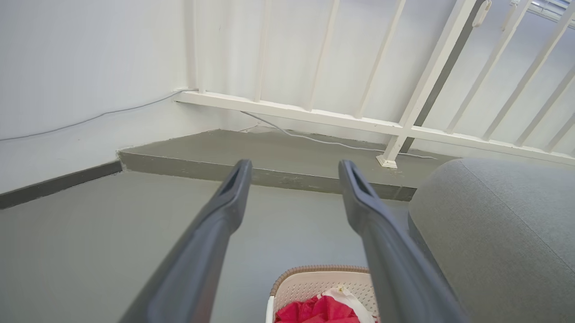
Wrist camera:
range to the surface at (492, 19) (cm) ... 74.1
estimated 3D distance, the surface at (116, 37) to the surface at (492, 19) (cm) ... 120.8
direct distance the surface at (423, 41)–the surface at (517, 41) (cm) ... 32.8
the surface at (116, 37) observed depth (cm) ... 53.5
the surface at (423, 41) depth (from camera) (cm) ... 78.0
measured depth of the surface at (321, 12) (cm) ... 80.8
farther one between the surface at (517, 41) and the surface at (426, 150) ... surface at (426, 150)
